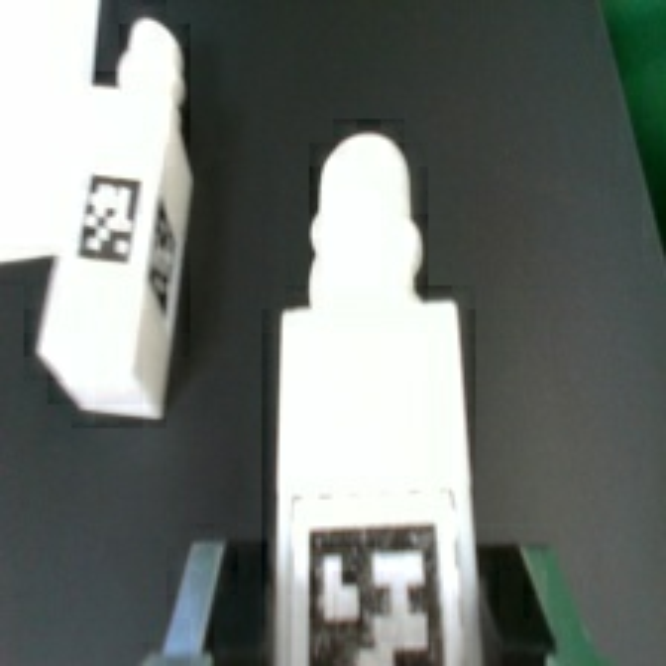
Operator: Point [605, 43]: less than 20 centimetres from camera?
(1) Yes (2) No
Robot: 2
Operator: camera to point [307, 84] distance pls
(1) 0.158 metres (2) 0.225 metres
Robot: 2
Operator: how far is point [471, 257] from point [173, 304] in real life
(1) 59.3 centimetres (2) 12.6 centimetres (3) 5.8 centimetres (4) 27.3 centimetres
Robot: 2
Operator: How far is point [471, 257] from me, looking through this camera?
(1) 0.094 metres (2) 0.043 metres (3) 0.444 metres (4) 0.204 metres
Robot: 4
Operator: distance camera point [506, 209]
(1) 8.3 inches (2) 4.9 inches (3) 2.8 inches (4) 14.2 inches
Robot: 1
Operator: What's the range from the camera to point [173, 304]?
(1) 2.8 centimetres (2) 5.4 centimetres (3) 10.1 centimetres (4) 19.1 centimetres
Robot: 4
